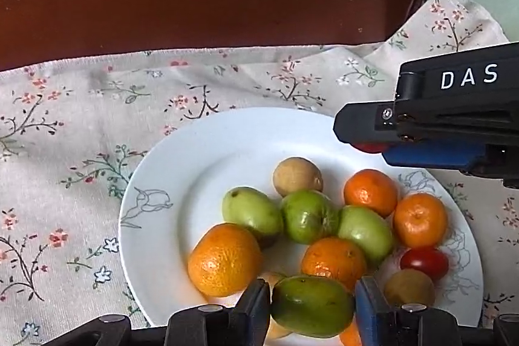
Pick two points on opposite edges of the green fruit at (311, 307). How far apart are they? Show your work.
Actual size ≈ 2.0 cm
Edges: (309, 336), (315, 276)
Size in the image = √((315 - 309)² + (336 - 276)²) = 60 px
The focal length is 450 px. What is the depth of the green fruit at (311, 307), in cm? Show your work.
Depth = focal length · actual size / size in the image = 450 · 2.0 / 60 = 15.0 cm
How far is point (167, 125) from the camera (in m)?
0.283
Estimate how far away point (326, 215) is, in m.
0.229
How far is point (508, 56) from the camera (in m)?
0.119
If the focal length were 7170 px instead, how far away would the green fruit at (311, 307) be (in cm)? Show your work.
Depth = focal length · actual size / size in the image = 7170 · 2.0 / 60 = 239.0 cm
